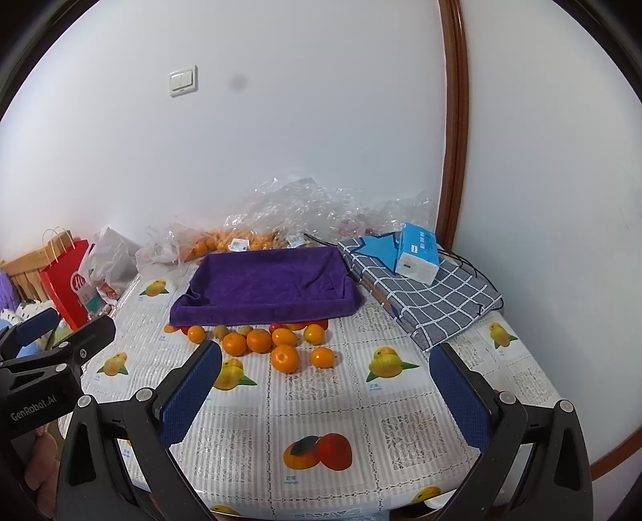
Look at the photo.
What's the distance from my viewpoint to the purple towel at (x=265, y=285)? In millimetres, please. Use a full sentence.
From the viewpoint of this photo, the purple towel at (x=265, y=285) is 520 mm away.
Along the viewing direction, how far away is point (x=202, y=193)? In millimetres, please. Use a full sentence.
The estimated depth of point (x=202, y=193) from the camera is 649 mm.
Compare the depth of point (x=340, y=408) and point (x=242, y=455). Which is farther? Use a full sentence.
Between point (x=242, y=455) and point (x=340, y=408), the one that lies farther from the camera is point (x=340, y=408).
What is the direct line distance between point (x=271, y=146) and the purple towel at (x=265, y=285)? In millimetres, please. Use a full sentence.
The distance separating point (x=271, y=146) and the purple towel at (x=265, y=285) is roughly 391 mm.
Guess how far point (x=318, y=125) is from the lens. In millimetres, please. Tell me briefly.
The camera's distance to point (x=318, y=125) comes out to 596 mm.
depth of point (x=232, y=196)
In millimetres, please. Tell me briefly.
From the lens, point (x=232, y=196) is about 670 mm away.
Estimate the distance between the camera and point (x=271, y=146). In millimetres, please. Tell me briefly.
Measured from the camera, point (x=271, y=146) is 612 mm away.
